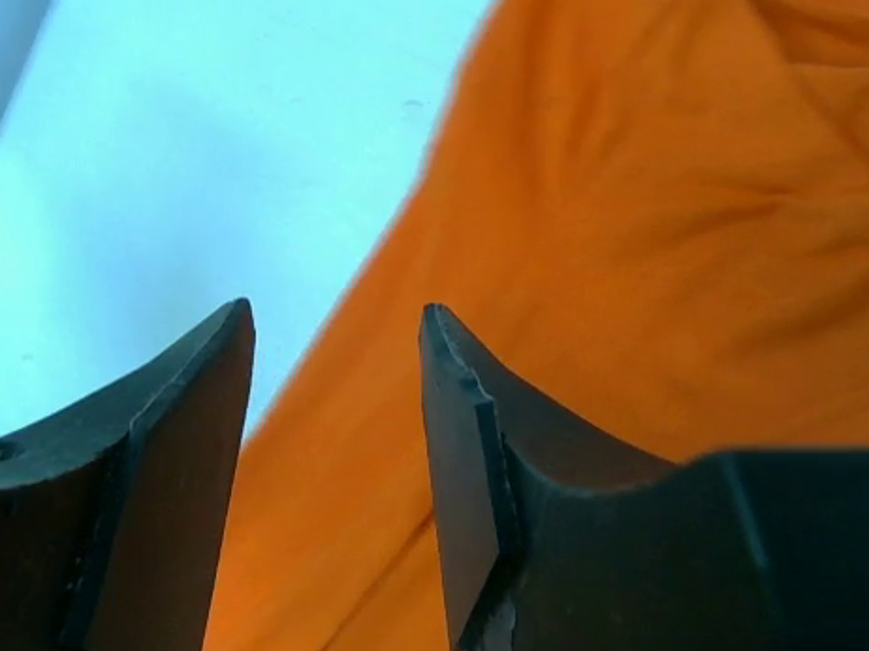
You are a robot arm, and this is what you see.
Is the gripper to the left of the orange cloth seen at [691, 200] in the image? (Y/N)
Y
remaining gripper advance to the orange cloth?
Around 9.6 cm
